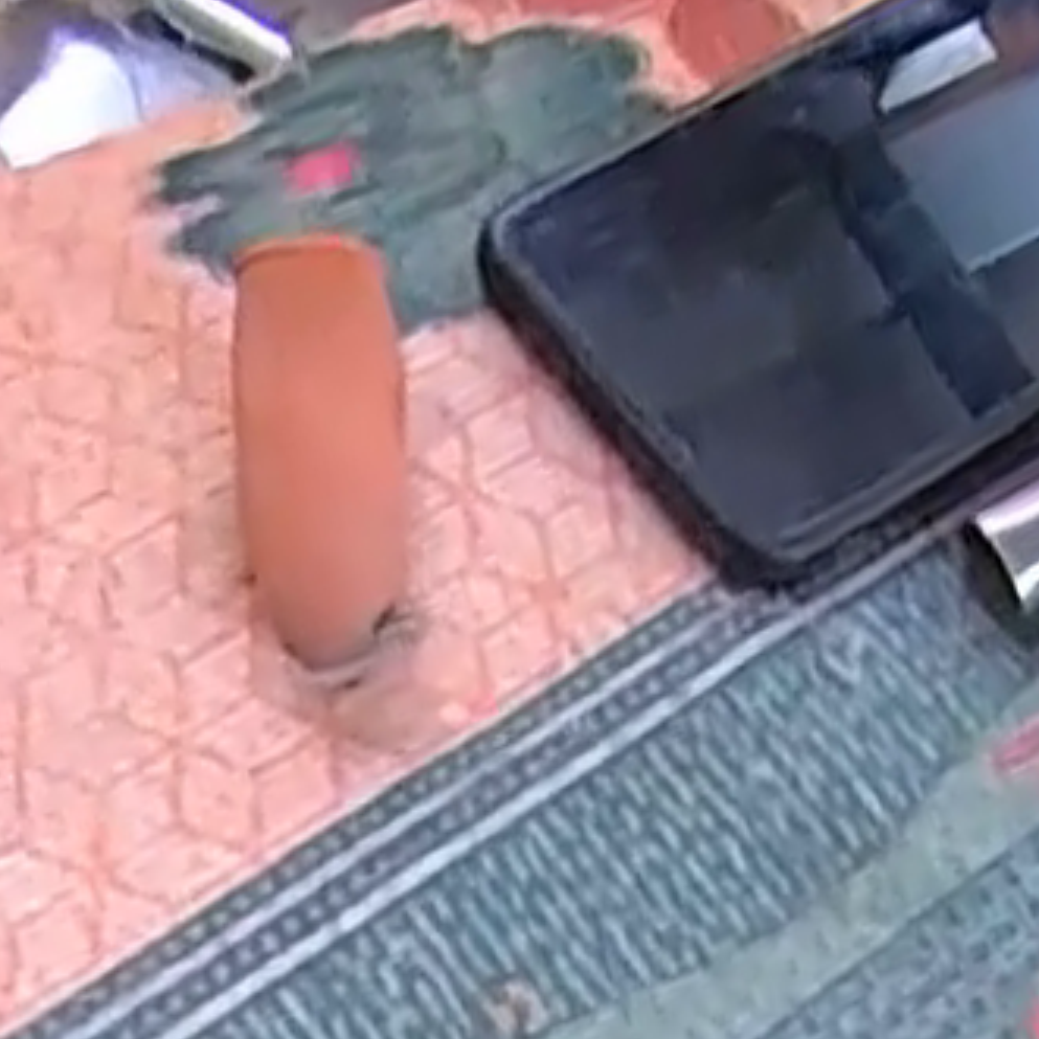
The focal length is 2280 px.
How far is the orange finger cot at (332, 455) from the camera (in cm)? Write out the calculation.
Opposite edges: (310, 236), (332, 676)
Physical size ~ 6.4 cm
Apparent size = sqrt((332 - 310)**2 + (676 - 236)**2) = 441 px
Distance = focal length * physical size / apparent size = 2280 * 6.4 / 441 = 33.1 cm
